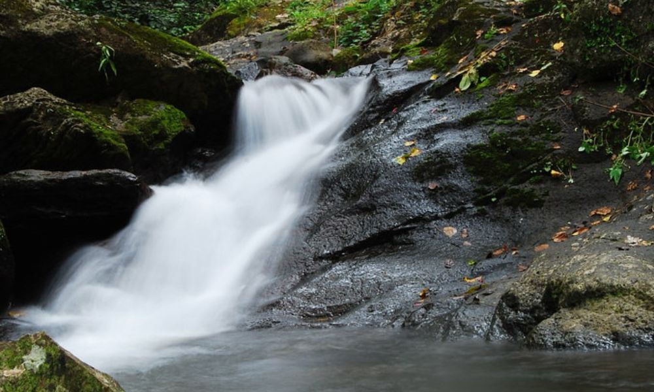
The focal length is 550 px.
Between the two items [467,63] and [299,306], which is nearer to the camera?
[299,306]

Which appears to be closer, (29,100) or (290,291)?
(290,291)

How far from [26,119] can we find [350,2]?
10.1m

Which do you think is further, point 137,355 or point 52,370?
point 137,355

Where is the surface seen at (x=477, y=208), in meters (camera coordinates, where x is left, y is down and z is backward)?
(-1.44, 0.12, -5.30)

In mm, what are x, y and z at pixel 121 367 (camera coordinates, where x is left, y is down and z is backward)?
(1425, 1193, -3844)

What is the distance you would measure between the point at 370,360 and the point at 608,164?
331cm

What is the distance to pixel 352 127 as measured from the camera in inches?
301

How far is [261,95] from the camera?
902cm

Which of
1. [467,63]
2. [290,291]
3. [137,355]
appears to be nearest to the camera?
[137,355]

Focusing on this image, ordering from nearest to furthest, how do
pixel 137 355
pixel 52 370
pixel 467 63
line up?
1. pixel 52 370
2. pixel 137 355
3. pixel 467 63

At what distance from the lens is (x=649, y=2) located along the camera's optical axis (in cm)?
527

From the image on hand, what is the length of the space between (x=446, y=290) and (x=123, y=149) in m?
4.22

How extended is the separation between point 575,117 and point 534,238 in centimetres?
163

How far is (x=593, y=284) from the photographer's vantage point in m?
3.16

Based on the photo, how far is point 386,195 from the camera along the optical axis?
5.62m

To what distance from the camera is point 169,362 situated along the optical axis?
152 inches

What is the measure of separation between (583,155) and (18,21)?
657 cm

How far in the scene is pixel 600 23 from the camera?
5617 millimetres

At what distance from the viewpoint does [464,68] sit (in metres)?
7.13

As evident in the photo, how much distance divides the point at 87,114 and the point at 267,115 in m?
2.82

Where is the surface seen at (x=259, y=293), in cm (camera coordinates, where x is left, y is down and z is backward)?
(63, 91, -517)

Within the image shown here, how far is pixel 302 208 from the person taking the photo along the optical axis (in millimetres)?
6176
